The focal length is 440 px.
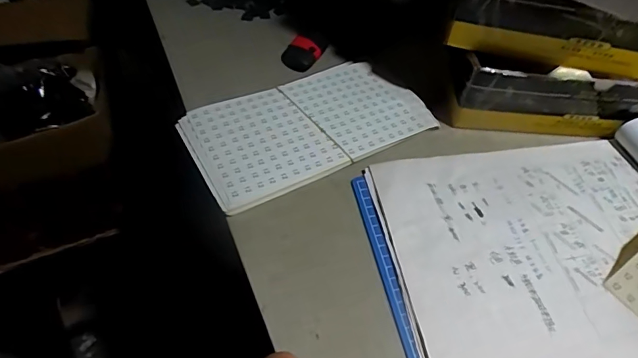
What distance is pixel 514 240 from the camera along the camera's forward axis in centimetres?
36.4

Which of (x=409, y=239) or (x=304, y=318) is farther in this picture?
(x=409, y=239)

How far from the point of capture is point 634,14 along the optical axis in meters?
0.320

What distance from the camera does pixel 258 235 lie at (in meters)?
0.359

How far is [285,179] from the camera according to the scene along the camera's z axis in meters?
0.392

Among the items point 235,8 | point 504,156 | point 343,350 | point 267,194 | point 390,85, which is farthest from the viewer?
point 235,8

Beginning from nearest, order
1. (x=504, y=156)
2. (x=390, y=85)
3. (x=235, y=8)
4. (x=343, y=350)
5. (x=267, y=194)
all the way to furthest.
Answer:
(x=343, y=350) → (x=267, y=194) → (x=504, y=156) → (x=390, y=85) → (x=235, y=8)

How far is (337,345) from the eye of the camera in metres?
0.312

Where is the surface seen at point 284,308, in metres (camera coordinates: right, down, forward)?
(-0.025, 0.096, 0.326)

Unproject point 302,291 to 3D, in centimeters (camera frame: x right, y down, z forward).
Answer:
(-1.2, 8.6, 33.6)

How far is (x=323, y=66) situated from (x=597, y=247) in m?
0.329

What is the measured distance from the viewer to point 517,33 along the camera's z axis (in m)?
0.394

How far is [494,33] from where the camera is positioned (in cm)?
39.9

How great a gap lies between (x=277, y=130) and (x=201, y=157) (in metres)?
0.076

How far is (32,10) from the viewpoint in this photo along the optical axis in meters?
0.886

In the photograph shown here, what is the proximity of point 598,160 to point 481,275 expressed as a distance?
18.8 cm

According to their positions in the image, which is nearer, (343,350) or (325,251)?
(343,350)

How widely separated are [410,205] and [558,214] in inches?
5.16

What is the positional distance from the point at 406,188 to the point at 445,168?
4.8 centimetres

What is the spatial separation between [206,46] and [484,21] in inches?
12.94

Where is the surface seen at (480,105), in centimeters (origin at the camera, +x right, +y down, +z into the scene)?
(15.9, -7.3, 42.8)

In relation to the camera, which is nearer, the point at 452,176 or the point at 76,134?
the point at 452,176

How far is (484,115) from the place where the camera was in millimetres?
441
